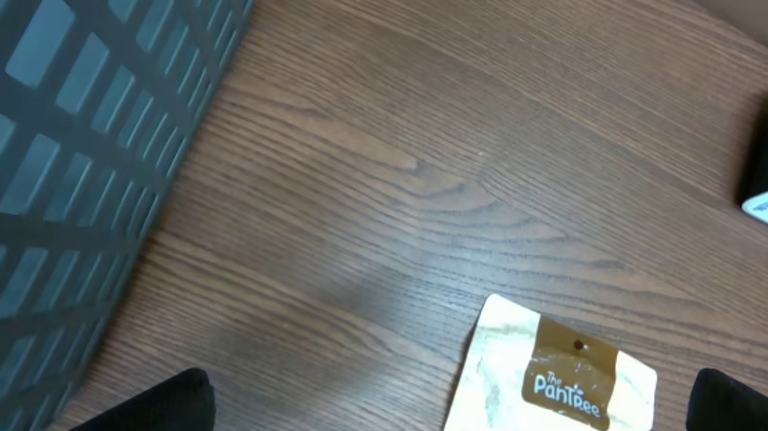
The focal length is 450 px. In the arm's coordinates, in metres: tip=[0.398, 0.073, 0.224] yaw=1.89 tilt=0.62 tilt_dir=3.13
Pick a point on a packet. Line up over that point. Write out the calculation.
Packet: at (555, 395)
Going straight down, the gripper lands at: (366, 321)
Gap right in the picture ≈ 0.138 m
Gap up in the picture ≈ -0.053 m
Picture right, in the arm's axes = (cos(yaw), sin(yaw)) = (cos(1.89), sin(1.89)) = (-0.314, 0.949)
Picture up, in the arm's axes = (-sin(yaw), cos(yaw)) = (-0.949, -0.314)
Move = gap right · picture right + gap up · picture up = 0.138 · (-0.314, 0.949) + (-0.053) · (-0.949, -0.314) = (0.007, 0.148) m
Goal = tip + move = (0.398, 0.073) + (0.007, 0.148) = (0.405, 0.221) m
Distance to move = √(0.007² + 0.148²) = 0.148 m
Lined up to begin with (within 0.02 m)? 0.148 ≥ 0.02, so no
